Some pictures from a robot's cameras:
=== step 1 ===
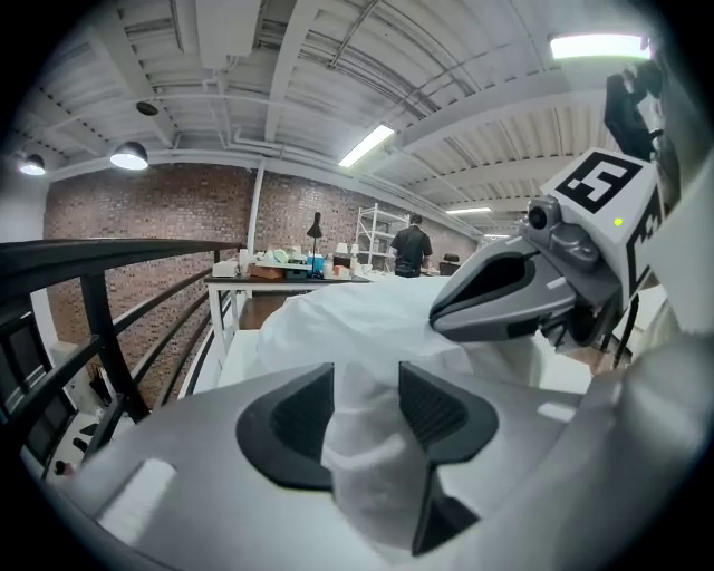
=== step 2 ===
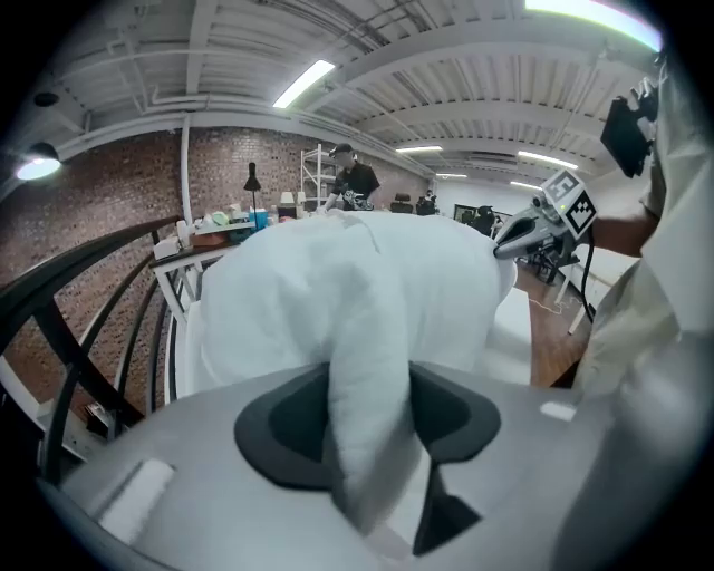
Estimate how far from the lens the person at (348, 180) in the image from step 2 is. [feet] 5.4
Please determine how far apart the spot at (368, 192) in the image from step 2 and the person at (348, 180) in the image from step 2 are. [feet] 0.9
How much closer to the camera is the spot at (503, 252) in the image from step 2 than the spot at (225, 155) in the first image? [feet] 5.8
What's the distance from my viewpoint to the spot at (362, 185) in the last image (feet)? 5.4
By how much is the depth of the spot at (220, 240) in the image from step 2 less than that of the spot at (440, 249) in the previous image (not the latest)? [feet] 14.4
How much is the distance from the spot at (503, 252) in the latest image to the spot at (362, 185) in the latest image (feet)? 5.6
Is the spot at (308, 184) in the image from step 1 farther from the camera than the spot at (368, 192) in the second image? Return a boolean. true
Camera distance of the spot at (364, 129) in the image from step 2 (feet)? 10.3
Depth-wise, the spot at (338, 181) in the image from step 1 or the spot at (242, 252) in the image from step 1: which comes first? spot at (242, 252) in the image from step 1
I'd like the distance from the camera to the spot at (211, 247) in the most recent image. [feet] 2.7
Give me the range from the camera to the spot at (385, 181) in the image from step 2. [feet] 15.5
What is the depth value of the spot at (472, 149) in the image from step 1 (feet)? 6.7
